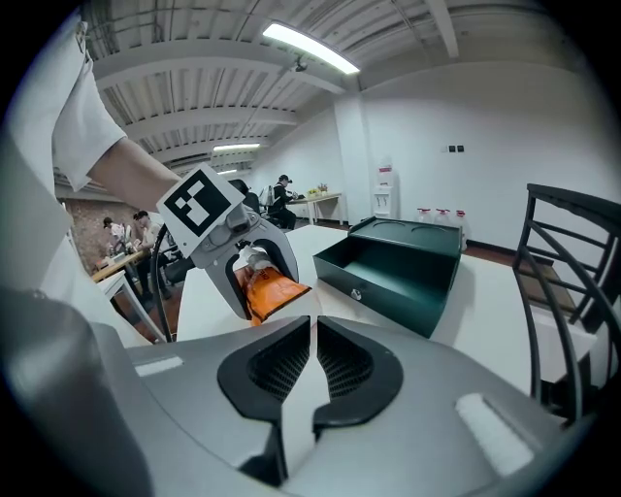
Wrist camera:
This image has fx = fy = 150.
Give the depth of the pack at <268, 286> relative to the camera. [centimeters] 18.2 centimeters.
Looking at this photo, is point <231, 230> farther from the camera than point <358, 160>? Write 1 for yes and 0 for no. 0
From where the camera sits, does point <338, 341> lie nearer than point <267, 310>? Write 1 for yes and 0 for no. 1
